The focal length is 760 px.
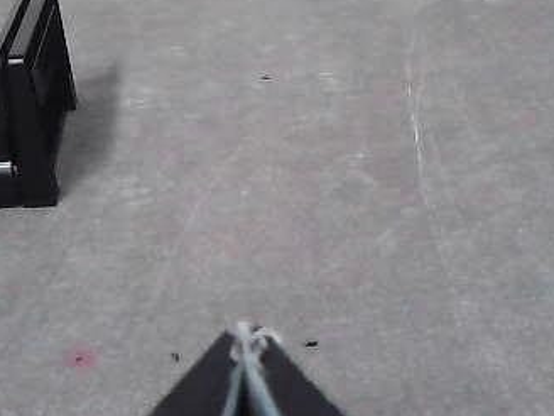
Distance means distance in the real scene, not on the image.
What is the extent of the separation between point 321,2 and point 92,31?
0.185 metres

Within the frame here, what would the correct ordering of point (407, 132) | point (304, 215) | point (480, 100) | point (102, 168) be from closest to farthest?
point (304, 215)
point (102, 168)
point (407, 132)
point (480, 100)

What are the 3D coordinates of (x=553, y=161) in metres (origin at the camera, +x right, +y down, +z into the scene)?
(0.146, -0.025, 0.409)

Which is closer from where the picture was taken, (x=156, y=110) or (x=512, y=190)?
(x=512, y=190)

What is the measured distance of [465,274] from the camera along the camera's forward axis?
0.333m

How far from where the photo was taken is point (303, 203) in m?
0.380

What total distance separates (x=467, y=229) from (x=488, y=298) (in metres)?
0.049

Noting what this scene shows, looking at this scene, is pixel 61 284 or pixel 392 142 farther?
pixel 392 142

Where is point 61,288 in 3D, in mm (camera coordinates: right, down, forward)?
(-93, 35, 326)

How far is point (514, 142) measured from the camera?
427 millimetres

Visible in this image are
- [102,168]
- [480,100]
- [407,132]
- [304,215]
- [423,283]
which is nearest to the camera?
[423,283]

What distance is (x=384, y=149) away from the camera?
1.384ft

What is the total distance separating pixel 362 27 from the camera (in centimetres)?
57.1

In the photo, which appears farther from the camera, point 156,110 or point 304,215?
point 156,110

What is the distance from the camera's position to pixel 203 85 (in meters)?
0.494

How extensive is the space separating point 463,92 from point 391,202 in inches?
5.29

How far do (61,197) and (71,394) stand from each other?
13.7 centimetres

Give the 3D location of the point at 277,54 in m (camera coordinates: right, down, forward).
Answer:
(0.001, -0.107, 0.532)

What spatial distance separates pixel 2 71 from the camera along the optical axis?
34.3 cm

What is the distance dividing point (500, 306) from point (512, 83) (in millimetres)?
219

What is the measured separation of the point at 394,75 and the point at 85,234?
24.2 cm

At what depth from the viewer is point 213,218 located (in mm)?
369

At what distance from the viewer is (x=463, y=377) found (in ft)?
0.931
